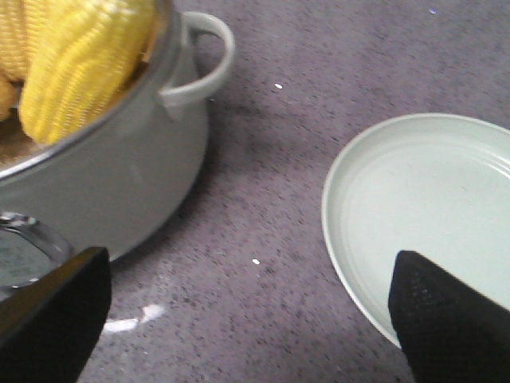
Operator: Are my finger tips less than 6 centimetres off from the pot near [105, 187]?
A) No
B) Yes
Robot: A)
